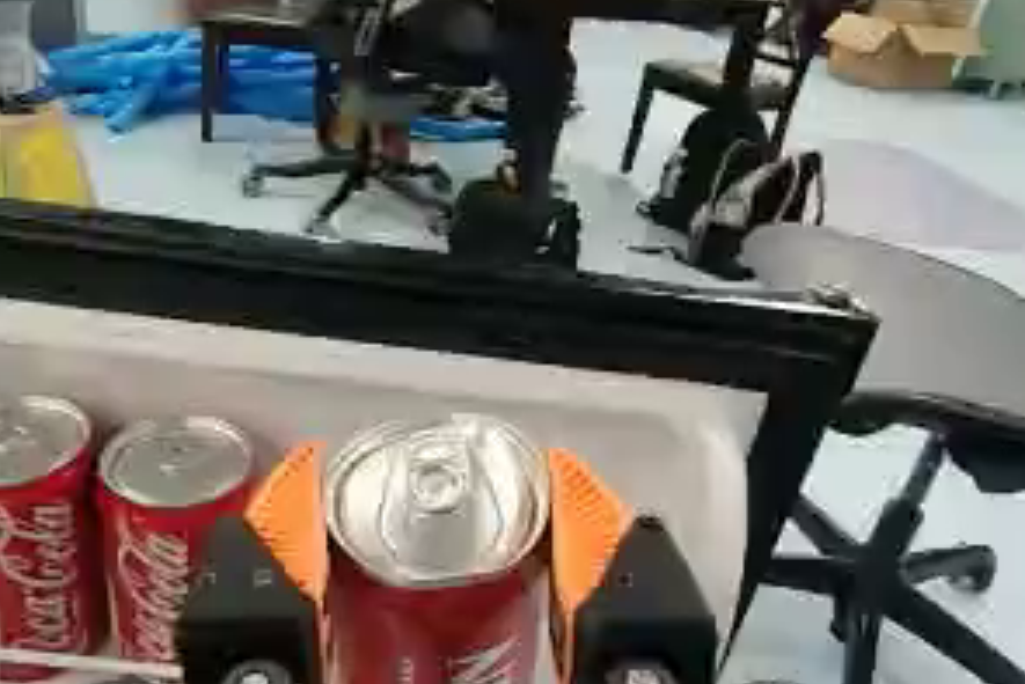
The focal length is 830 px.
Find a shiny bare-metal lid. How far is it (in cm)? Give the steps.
Location: (436, 501)
Endpoints: (428, 421), (447, 583)
Apparent span = √((447 − 428)² + (583 − 421)²) = 163 px
True span ≈ 3.6 cm
Distance = focal length × true span / apparent span = 830 × 3.6 / 163 = 18.3 cm
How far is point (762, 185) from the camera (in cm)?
243.8
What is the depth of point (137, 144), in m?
2.967
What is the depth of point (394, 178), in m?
2.635
